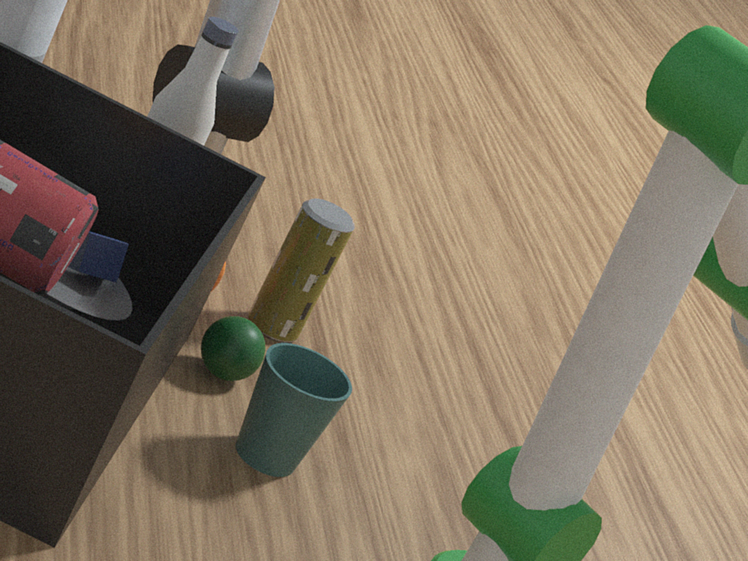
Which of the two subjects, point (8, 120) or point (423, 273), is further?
point (423, 273)

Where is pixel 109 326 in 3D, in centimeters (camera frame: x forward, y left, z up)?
(148.3, 23.0, -4.0)

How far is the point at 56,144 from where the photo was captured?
1487 mm

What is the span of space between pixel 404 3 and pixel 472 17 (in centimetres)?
16.9

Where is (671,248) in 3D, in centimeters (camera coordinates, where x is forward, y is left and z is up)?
(114.0, -19.9, 2.1)

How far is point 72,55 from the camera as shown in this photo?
1984 millimetres

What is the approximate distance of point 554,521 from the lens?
125.8 cm

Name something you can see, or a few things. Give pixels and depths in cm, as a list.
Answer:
- ball (232, 348): 146.6 cm
- can (301, 269): 156.8 cm

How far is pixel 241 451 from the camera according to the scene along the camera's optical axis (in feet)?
4.60

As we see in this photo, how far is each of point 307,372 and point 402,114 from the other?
0.97 meters

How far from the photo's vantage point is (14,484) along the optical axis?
1179 millimetres

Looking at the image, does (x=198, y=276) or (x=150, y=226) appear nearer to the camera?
(x=198, y=276)

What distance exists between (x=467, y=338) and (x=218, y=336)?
408 mm

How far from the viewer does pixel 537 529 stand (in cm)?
125.8

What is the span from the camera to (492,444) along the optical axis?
5.331ft

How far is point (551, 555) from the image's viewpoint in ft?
4.17

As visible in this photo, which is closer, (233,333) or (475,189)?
(233,333)

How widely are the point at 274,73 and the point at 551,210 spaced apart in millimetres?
411
